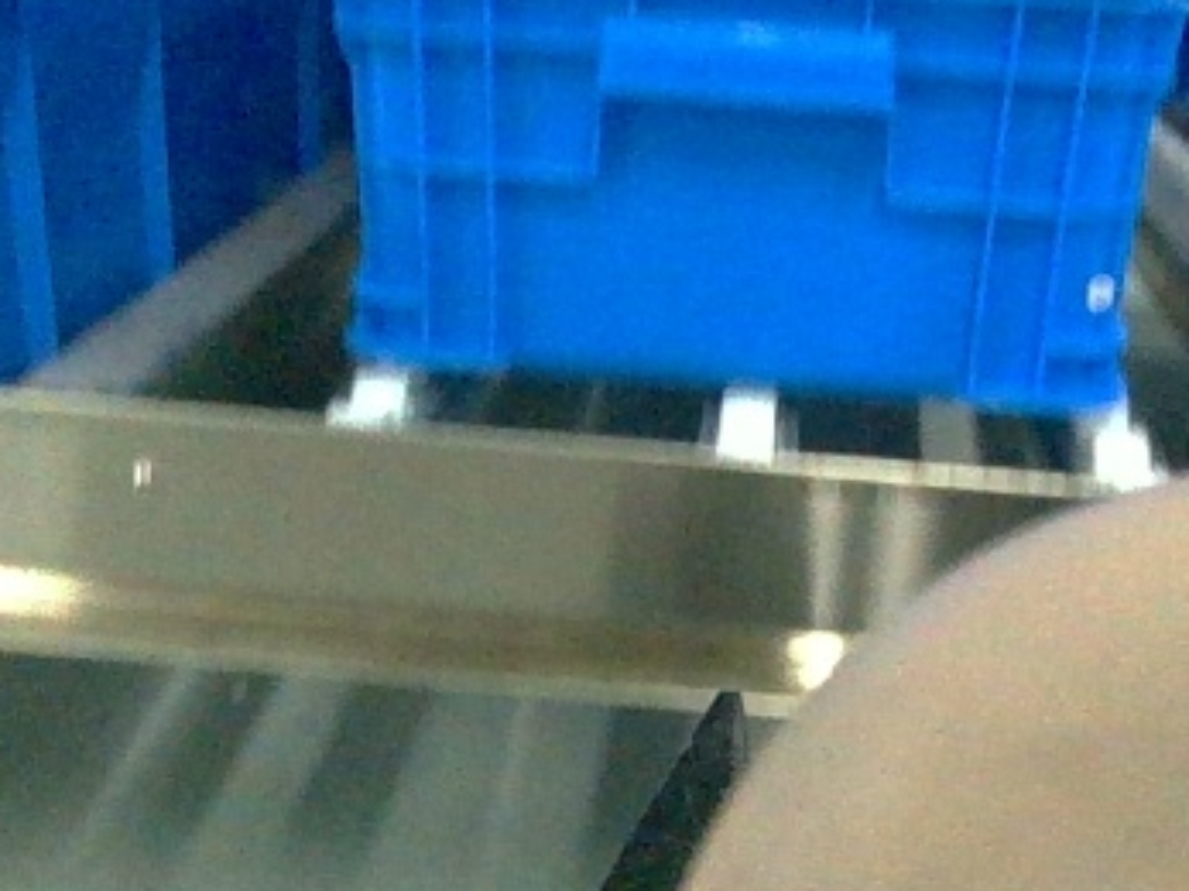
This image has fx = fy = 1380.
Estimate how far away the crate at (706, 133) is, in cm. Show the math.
Real size ≈ 28.8 cm
Edge pixels: (356, 108), (1142, 165)
Size in the image = sqrt((1142 - 356)^2 + (165 - 108)^2) = 788 px
Distance from the camera = focal length * real size / size in the image = 1380 * 28.8 / 788 = 50.4 cm
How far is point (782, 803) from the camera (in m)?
0.08
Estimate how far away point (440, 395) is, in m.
0.56
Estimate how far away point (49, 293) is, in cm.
49.7
